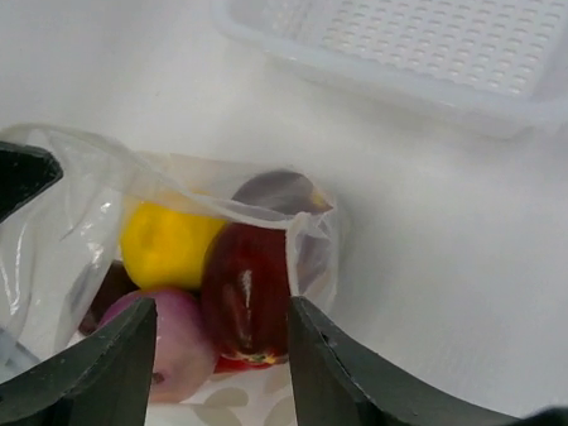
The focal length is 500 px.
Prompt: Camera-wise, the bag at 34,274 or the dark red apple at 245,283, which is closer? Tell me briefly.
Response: The dark red apple.

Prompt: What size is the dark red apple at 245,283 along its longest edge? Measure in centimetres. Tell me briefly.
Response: Best guess, 7.2 centimeters.

